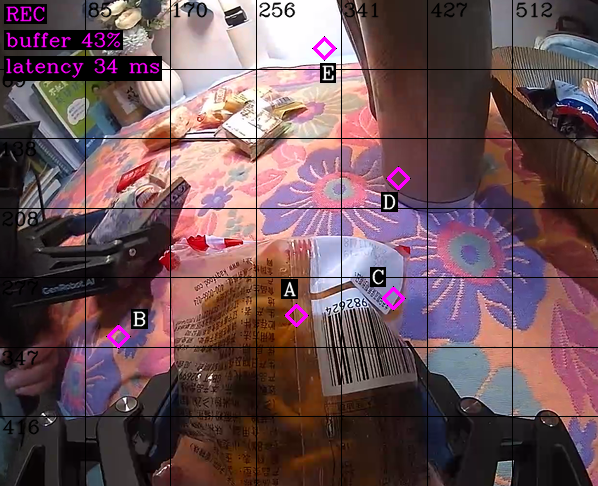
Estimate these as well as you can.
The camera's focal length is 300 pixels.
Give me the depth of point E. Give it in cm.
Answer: About 44.8 centimetres.
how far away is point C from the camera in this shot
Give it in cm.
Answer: The camera is 9.8 centimetres from point C.
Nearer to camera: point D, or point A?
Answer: Point A is nearer.
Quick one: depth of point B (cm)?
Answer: Roughly 18.0 centimetres.
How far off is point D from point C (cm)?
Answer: About 10.0 centimetres apart.
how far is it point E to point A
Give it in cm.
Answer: Around 52.0 centimetres, point to point.
